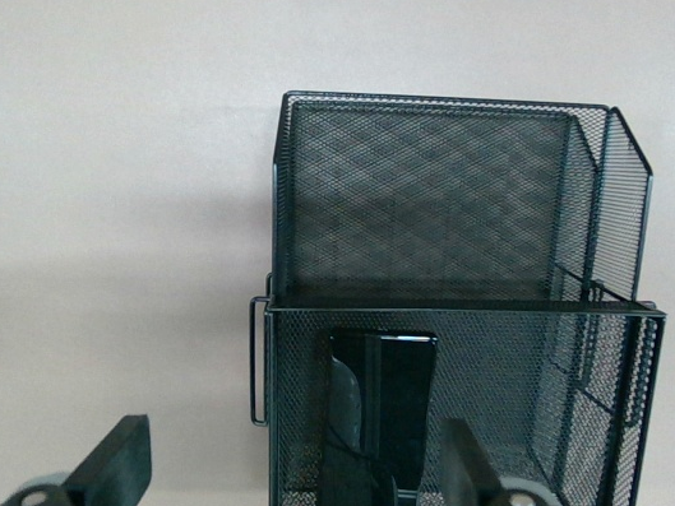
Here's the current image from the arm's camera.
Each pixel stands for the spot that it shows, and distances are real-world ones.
Query: How distant is the spot at pixel x=512, y=43 from the spot at pixel x=4, y=256?
Result: The spot at pixel x=4, y=256 and the spot at pixel x=512, y=43 sit about 48.1 cm from each other.
Query: The spot at pixel x=646, y=86 is how far from the camera?
Result: The spot at pixel x=646, y=86 has a depth from the camera of 43.0 cm.
Query: What's the depth of the spot at pixel x=4, y=256 in this frame?
Result: The distance between the lens and the spot at pixel x=4, y=256 is 43.2 cm.
Query: which one is more distant the spot at pixel x=391, y=330 or the spot at pixel x=116, y=143
Result: Between the spot at pixel x=116, y=143 and the spot at pixel x=391, y=330, the one that lies farther from the camera is the spot at pixel x=116, y=143.
Query: For this image, determine the depth of the spot at pixel x=481, y=385.
Result: The range from the camera to the spot at pixel x=481, y=385 is 47.1 cm.
Query: How far away from the viewer does the spot at pixel x=512, y=43 sit?
Result: The distance between the camera and the spot at pixel x=512, y=43 comes out to 41.8 cm.
Query: Depth estimate for the spot at pixel x=203, y=240, please.
Result: As far as I can tell, the spot at pixel x=203, y=240 is 43.7 cm from the camera.
